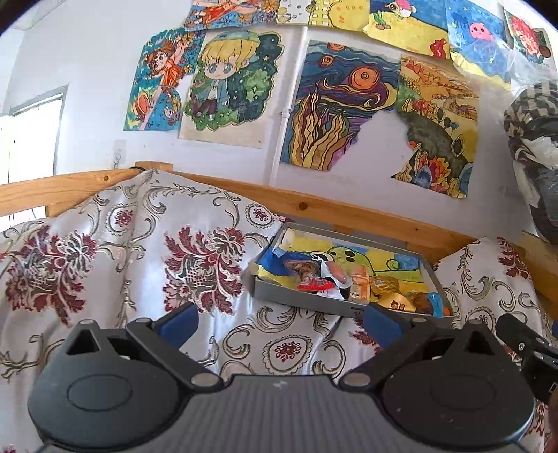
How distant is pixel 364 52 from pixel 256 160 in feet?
1.450

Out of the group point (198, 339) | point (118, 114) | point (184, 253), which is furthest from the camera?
point (118, 114)

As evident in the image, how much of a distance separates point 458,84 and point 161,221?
834 mm

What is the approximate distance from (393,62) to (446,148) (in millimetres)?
280

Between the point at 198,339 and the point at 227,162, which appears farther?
the point at 227,162

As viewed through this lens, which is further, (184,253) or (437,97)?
(437,97)

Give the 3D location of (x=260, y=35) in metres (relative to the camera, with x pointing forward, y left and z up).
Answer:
(0.568, 0.060, 0.595)

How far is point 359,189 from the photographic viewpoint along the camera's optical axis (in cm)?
64.7

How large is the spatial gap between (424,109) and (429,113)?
16mm

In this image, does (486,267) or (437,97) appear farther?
(437,97)

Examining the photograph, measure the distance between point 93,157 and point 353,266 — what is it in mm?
975

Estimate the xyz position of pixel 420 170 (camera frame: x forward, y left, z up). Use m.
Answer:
(0.603, -0.372, 0.191)

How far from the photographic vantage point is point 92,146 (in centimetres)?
74.9

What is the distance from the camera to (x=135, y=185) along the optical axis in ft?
1.563

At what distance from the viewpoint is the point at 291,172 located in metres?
0.663

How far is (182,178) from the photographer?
1.684 ft

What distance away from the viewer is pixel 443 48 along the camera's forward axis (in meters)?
0.467

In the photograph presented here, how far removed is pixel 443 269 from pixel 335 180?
35.0 cm

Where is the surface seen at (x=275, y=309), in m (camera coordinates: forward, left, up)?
(0.419, 0.010, -0.112)

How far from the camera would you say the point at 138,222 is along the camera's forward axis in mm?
378

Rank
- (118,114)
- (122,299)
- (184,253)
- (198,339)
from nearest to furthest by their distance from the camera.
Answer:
(122,299) < (198,339) < (184,253) < (118,114)

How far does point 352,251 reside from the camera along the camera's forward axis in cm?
60.0

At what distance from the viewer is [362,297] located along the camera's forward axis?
39.3 cm
